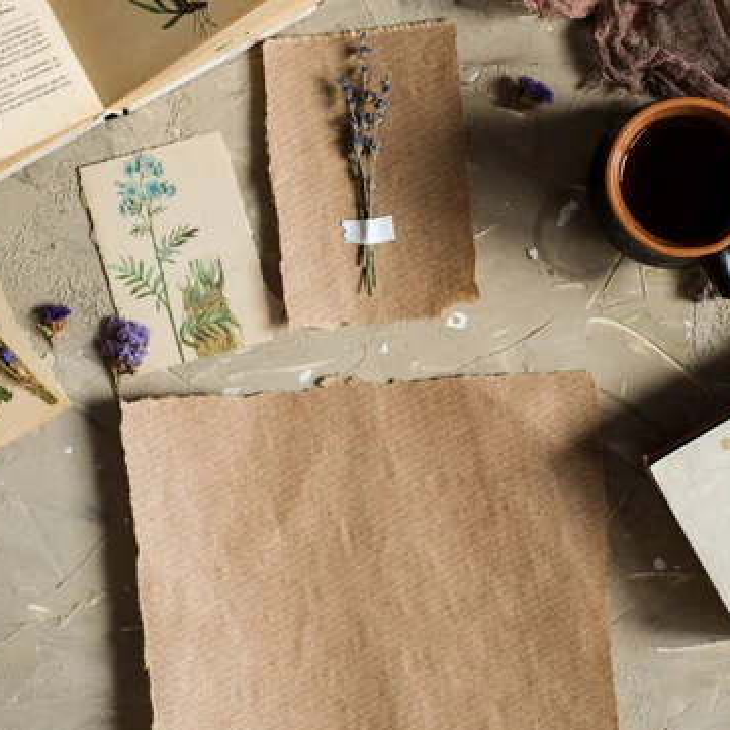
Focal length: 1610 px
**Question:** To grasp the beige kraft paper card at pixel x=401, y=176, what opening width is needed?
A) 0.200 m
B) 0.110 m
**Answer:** B

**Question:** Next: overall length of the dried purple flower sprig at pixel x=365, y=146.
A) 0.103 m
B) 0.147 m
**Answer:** B

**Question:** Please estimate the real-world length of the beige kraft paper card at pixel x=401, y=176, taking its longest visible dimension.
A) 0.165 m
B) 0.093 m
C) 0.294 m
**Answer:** A

